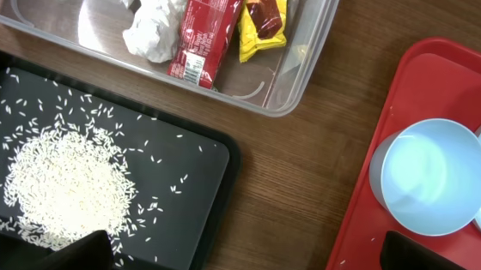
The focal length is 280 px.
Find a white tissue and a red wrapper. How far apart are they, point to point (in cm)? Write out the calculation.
White tissue: pixel (151, 38), depth ≈ 23.4 cm
Red wrapper: pixel (215, 7), depth ≈ 25.0 cm
Gap in the image plane ≈ 6.2 cm
Depth gap = 25.0 − 23.4 = 1.6 cm
Distance = √(gap in the image plane² + depth gap²) = √(6.2² + 1.6²) = 6.4 cm
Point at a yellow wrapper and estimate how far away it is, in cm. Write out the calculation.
Location: (252, 43)
Edge pixels: (239, 27), (284, 27)
Size in pixels = 284 − 239 = 45 px
True size ≈ 4.5 cm
Distance = focal length × true size / size in pixels = 280 × 4.5 / 45 = 28.0 cm
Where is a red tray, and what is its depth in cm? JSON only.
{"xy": [453, 85], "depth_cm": 32.7}
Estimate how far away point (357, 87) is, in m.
0.318
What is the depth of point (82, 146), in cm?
28.4
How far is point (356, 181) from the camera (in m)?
0.320
